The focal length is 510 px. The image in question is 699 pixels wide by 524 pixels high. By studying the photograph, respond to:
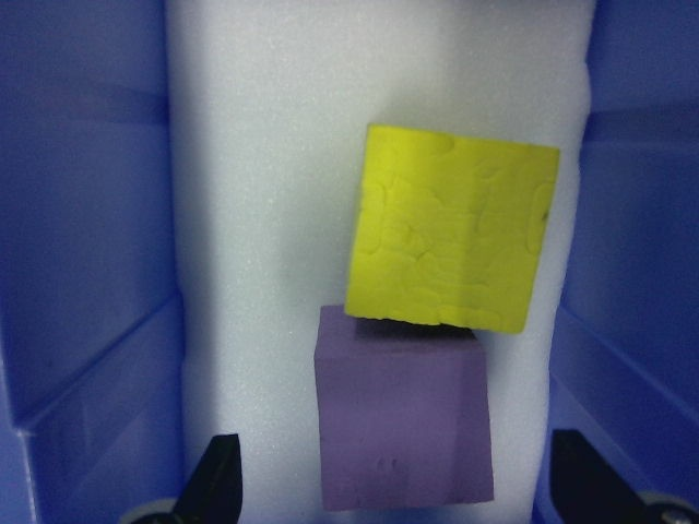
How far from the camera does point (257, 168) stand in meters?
0.213

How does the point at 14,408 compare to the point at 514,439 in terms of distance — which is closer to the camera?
the point at 14,408

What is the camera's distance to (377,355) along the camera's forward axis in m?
0.169

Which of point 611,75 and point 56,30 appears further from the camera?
point 611,75

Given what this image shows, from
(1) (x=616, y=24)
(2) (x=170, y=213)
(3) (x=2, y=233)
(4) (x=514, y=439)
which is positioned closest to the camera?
(3) (x=2, y=233)

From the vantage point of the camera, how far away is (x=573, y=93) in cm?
20.5

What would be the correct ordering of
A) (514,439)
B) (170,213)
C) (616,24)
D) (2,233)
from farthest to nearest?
1. (514,439)
2. (170,213)
3. (616,24)
4. (2,233)

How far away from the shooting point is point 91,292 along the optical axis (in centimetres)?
15.6

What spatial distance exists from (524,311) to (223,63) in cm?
15.0

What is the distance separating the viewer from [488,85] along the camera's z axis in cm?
20.5

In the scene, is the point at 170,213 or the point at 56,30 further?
the point at 170,213

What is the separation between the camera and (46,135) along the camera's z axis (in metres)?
0.133

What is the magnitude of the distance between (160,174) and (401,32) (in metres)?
0.112

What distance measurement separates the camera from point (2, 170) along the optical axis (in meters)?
0.117

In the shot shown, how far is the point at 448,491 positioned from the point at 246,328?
4.30 inches

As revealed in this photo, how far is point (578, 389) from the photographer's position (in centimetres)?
20.6

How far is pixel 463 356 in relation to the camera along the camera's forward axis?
0.168 meters

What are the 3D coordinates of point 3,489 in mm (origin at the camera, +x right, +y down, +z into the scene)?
(-89, 58, 128)

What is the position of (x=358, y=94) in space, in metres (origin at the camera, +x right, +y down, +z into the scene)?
(0.002, -0.069, 0.207)

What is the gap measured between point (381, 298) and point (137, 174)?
101 millimetres

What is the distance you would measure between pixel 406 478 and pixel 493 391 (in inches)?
3.02

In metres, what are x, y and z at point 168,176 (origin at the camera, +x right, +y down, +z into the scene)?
(-0.077, -0.036, 0.211)

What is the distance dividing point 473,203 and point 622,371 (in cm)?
8.2
